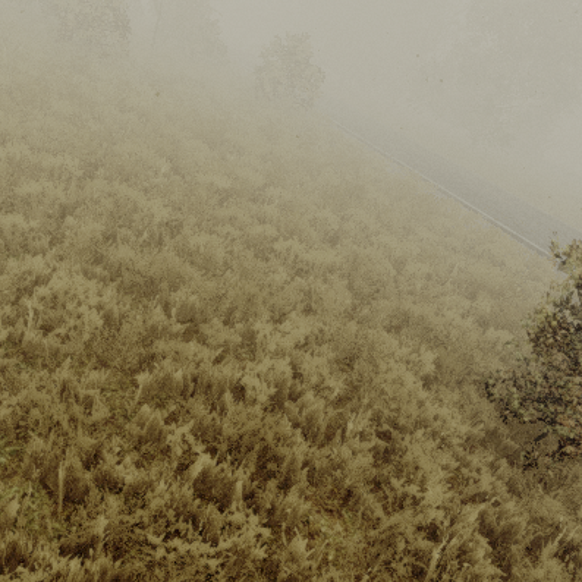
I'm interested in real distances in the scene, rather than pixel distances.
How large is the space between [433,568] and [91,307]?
3759 millimetres

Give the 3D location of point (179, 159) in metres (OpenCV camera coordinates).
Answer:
(-2.27, -2.71, 9.23)

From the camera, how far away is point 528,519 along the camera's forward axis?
4519 millimetres

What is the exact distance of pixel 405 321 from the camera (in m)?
7.70

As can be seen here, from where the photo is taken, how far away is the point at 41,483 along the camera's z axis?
351cm

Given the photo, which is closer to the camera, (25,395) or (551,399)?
(25,395)

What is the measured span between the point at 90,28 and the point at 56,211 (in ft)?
39.5

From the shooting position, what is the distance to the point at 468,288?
958 centimetres

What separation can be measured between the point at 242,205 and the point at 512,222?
38.9ft

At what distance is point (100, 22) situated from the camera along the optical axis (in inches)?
635

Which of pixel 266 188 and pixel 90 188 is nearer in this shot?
pixel 90 188

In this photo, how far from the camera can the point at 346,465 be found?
452 centimetres

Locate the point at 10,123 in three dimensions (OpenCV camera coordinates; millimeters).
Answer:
(-4512, -2702, 7129)

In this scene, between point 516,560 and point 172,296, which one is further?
point 172,296

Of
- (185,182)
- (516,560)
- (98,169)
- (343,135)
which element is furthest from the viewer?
(343,135)

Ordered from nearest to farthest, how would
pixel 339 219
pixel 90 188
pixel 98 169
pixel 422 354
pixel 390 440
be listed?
pixel 390 440
pixel 422 354
pixel 90 188
pixel 98 169
pixel 339 219

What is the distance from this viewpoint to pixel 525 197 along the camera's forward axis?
2503 centimetres

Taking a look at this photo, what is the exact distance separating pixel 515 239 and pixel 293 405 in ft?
42.1

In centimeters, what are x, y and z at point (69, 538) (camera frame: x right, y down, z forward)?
(-140, 154, 306)

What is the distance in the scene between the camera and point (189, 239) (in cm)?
645

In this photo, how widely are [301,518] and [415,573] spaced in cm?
105

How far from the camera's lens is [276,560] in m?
3.64

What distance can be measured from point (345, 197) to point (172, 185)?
4.75m
